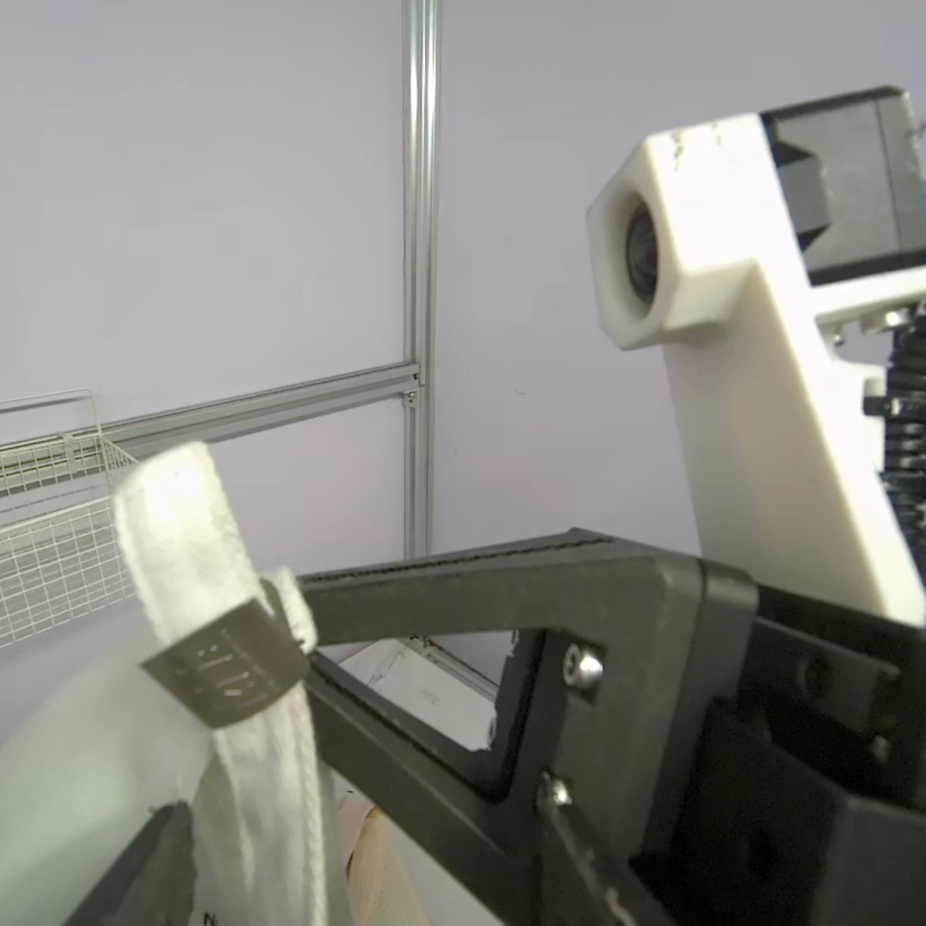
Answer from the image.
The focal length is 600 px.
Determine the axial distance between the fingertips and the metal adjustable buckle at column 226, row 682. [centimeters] Around 0.7 cm forward.
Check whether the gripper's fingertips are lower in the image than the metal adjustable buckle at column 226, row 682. Yes.
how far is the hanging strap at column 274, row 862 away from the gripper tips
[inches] That's about 0.6 in.
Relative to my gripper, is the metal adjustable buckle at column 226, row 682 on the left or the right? The answer is left.
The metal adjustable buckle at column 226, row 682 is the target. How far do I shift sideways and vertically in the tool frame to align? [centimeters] It's 2.2 cm left and 2.4 cm up.
